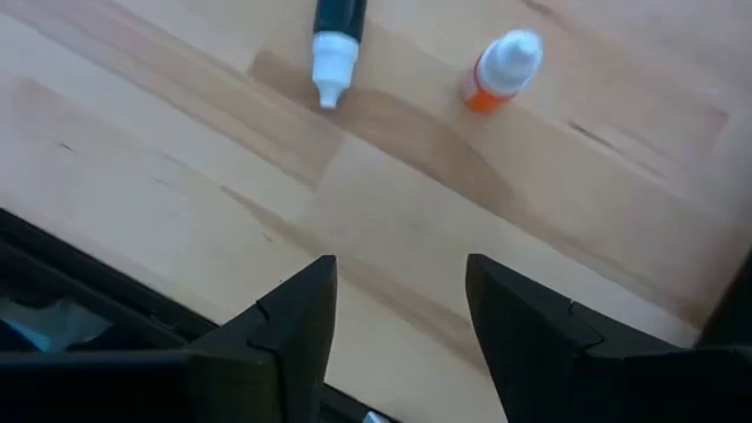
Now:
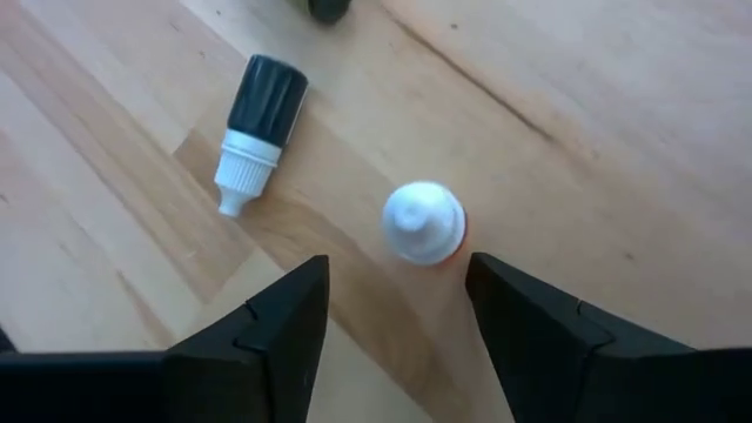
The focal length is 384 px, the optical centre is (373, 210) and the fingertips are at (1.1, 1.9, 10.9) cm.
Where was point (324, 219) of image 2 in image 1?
[399, 99]
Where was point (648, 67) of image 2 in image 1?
out of view
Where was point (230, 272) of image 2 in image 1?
[328, 159]
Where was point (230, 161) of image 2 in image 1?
[326, 59]
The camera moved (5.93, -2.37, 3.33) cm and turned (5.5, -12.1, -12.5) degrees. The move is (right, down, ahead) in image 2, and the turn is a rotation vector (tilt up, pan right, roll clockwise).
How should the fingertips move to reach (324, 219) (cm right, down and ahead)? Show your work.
Same point in image 1: (399, 99)
Lens distortion: small
With the camera's turn undone = (399, 99) rotated by (-5.5, 12.1, 12.5) degrees = (501, 151)
Shift in x = 501 - 324 = 177 px
Pixels from centre = 501 - 373 = 128 px
Depth = (focal length * move right - pixels from centre * move ahead) / shift = (384 * 5.93 - 128 * 3.33) / 177 = (2277.12 - 426.24) / 177 = 1850.88 / 177 = 10.5 cm
Right of the camera = (x - centre x) * depth / focal length = (324 - 373) * 10.5 / 384 = -1.3 cm
Down from the camera = (y - centre y) * depth / focal length = (219 - 210) * 10.5 / 384 = 0.2 cm
From the fingertips = (right, down, depth) - fingertips = (-1.3, 0.2, 10.5) - (1.1, 1.9, 10.9) = (-2.4, -1.7, -0.4) cm
Would closing now pinch that exact spot? maybe
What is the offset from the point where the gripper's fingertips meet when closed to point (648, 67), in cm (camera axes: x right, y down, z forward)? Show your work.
Same point in image 1: out of view, so can't triangulate
Depth ≈ 9.2 cm
Right of the camera = (x - centre x) * depth / focal length = (648 - 373) * 9.2 / 384 = 6.6 cm
Down from the camera = (y - centre y) * depth / focal length = (67 - 210) * 9.2 / 384 = -3.4 cm
From the fingertips = (right, down, depth) - fingertips = (6.6, -3.4, 9.2) - (1.1, 1.9, 10.9) = (5.5, -5.3, -1.7) cm
Would closing now pinch that exact spot? no
